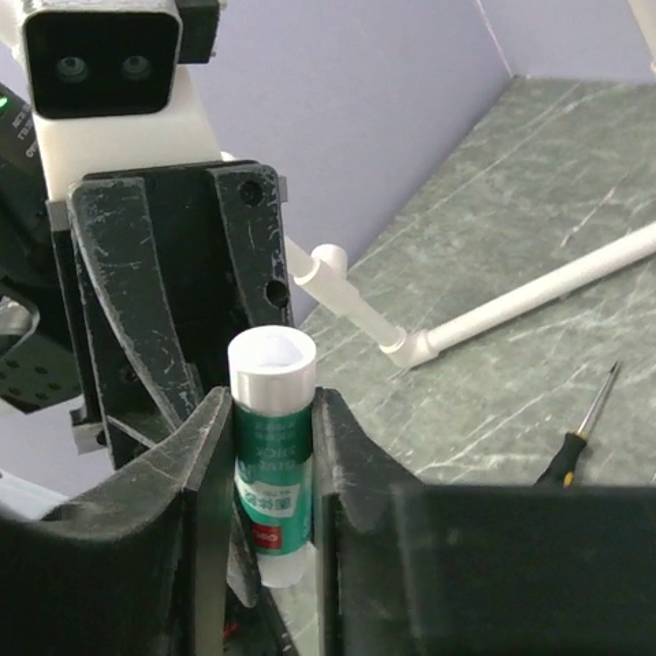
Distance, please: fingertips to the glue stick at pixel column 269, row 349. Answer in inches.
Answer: The distance from the fingertips to the glue stick is 0.8 inches.
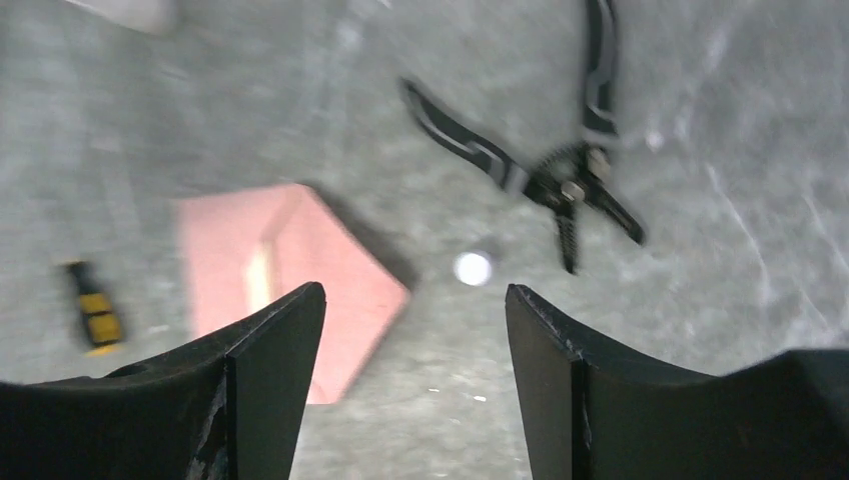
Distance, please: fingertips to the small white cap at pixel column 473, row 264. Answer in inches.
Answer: The distance from the fingertips to the small white cap at pixel column 473, row 264 is 4.7 inches.
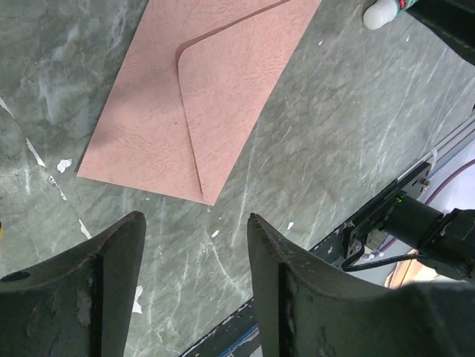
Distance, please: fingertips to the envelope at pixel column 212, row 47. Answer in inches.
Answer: The distance from the fingertips to the envelope at pixel column 212, row 47 is 4.1 inches.
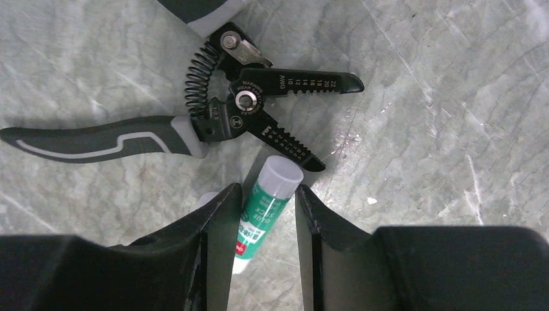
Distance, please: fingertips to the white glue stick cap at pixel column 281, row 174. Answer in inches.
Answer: The distance from the fingertips to the white glue stick cap at pixel column 281, row 174 is 0.8 inches.
